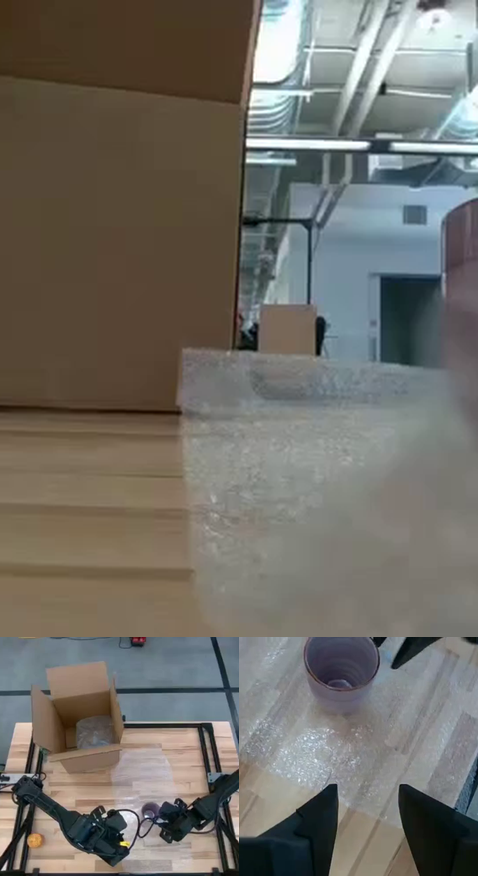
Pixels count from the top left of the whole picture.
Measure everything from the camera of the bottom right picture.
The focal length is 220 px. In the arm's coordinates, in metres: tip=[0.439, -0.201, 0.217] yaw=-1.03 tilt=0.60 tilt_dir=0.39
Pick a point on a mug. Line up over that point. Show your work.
Mug: at (340, 663)
Spot straight below the gripper: (343, 806)
Error right in the image ≈ -0.009 m
Error up in the image ≈ 0.200 m
Image right, in the arm's axes = (cos(yaw), sin(yaw)) = (cos(-1.03), sin(-1.03)) = (0.515, -0.857)
Image up, in the arm's axes = (-sin(yaw), cos(yaw)) = (0.857, 0.515)
Move = error right × image right + error up × image up = -0.009 × (0.515, -0.857) + 0.200 × (0.857, 0.515) = (0.167, 0.111) m
New position = tip + move = (0.439, -0.201) + (0.167, 0.111) = (0.606, -0.090) m
Distance to move = √(0.167² + 0.111²) = 0.201 m
Lined up to begin with (within 0.02 m)? 0.201 ≥ 0.02, so no
